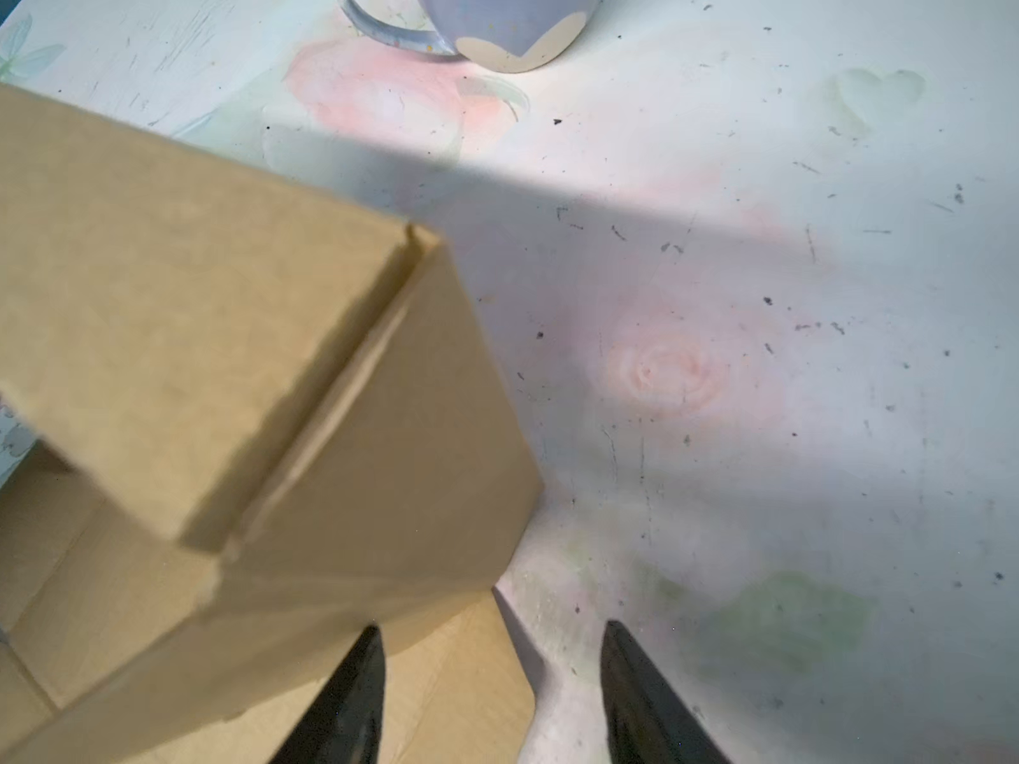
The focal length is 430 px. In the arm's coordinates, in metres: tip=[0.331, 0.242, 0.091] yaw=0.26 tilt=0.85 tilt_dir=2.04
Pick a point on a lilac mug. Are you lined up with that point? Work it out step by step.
Lilac mug: pixel (511, 35)
Going straight down, the gripper lands at: (529, 614)
Gap right in the picture ≈ 0.007 m (measured parallel to the ground, though from here the point appears left of the landing spot)
Gap up in the picture ≈ 0.248 m
Picture right, in the arm's axes = (cos(yaw), sin(yaw)) = (cos(0.26), sin(0.26)) = (0.966, 0.257)
Picture up, in the arm's axes = (-sin(yaw), cos(yaw)) = (-0.257, 0.966)
Move = gap right · picture right + gap up · picture up = 0.007 · (0.966, 0.257) + 0.248 · (-0.257, 0.966) = (-0.057, 0.241) m
Goal = tip + move = (0.331, 0.242) + (-0.057, 0.241) = (0.274, 0.483) m
Length of the move = √((-0.057)² + 0.241²) = 0.248 m
Lined up (within 0.02 m)? 0.248 ≥ 0.02, so no
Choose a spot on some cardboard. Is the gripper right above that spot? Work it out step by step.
Cardboard: pixel (227, 332)
Going straight down, the gripper lands at: (529, 614)
Gap right in the picture ≈ -0.013 m
Gap up in the picture ≈ 0.039 m
Picture right, in the arm's axes = (cos(yaw), sin(yaw)) = (cos(0.26), sin(0.26)) = (0.966, 0.257)
Picture up, in the arm's axes = (-sin(yaw), cos(yaw)) = (-0.257, 0.966)
Move = gap right · picture right + gap up · picture up = -0.013 · (0.966, 0.257) + 0.039 · (-0.257, 0.966) = (-0.023, 0.034) m
Goal = tip + move = (0.331, 0.242) + (-0.023, 0.034) = (0.308, 0.276) m
Length of the move = √((-0.023)² + 0.034²) = 0.041 m
Lined up (within 0.02 m)? 0.041 ≥ 0.02, so no
